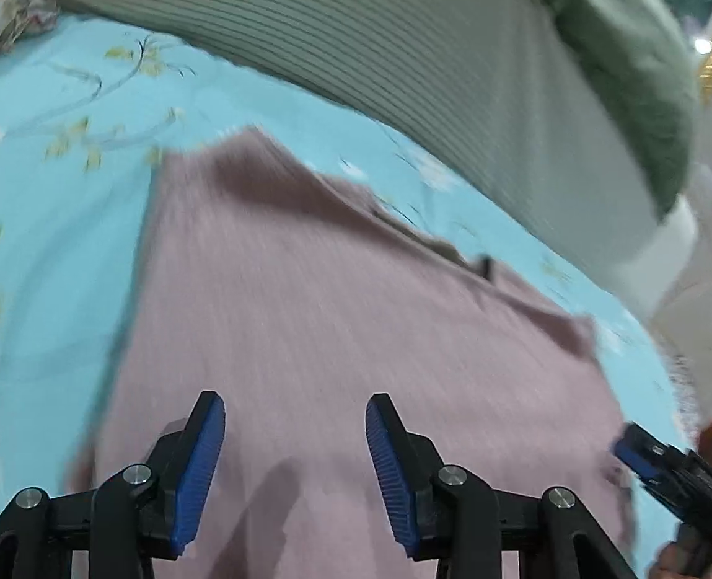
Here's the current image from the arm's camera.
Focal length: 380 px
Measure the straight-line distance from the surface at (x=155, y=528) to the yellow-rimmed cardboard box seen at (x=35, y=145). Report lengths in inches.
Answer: This image doesn't seem to have a yellow-rimmed cardboard box in it.
Is it the case that the surface at (x=486, y=238) lies farther from the camera than the mauve ribbed knit garment seen at (x=334, y=332)?
Answer: Yep
